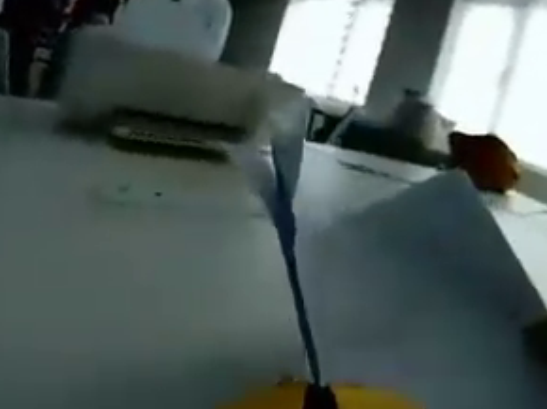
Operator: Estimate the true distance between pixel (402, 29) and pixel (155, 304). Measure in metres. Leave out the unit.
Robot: 3.28
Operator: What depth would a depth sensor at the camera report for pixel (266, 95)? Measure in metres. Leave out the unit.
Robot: 0.69
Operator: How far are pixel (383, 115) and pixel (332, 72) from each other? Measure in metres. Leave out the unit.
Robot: 0.92
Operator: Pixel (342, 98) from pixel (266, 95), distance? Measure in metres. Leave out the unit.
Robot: 3.03
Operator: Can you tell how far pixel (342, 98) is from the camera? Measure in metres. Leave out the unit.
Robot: 3.55
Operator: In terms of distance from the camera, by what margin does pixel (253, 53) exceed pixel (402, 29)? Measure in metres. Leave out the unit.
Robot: 1.95
